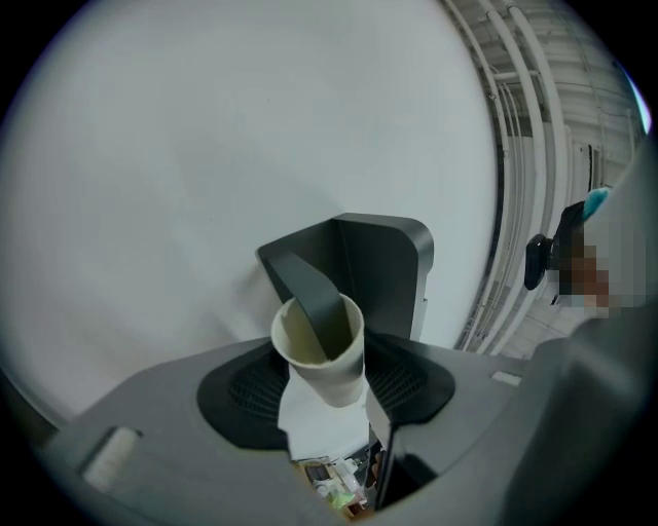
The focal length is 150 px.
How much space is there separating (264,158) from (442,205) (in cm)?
36.7

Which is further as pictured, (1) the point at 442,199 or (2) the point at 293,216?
(1) the point at 442,199

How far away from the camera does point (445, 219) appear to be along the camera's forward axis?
32.4 cm

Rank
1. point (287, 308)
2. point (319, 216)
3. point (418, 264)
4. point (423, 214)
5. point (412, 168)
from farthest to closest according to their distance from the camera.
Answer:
point (423, 214) → point (412, 168) → point (319, 216) → point (418, 264) → point (287, 308)

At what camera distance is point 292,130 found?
0.119 m

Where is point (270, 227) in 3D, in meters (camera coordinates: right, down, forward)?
(-0.054, -0.033, 0.139)

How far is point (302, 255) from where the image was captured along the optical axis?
0.157 meters

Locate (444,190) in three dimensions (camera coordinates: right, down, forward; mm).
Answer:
(265, -164, 289)

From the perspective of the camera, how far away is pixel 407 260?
0.346 ft

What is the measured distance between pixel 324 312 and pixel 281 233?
9.8 cm

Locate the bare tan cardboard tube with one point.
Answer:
[334,365]

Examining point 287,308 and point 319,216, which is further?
point 319,216

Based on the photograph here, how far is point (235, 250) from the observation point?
13.0 centimetres

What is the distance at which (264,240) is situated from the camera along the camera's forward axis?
14.0cm

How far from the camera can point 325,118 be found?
12.8 centimetres

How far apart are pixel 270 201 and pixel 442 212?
368 millimetres

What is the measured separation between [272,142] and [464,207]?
0.558 m

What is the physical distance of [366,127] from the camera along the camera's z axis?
0.502 feet
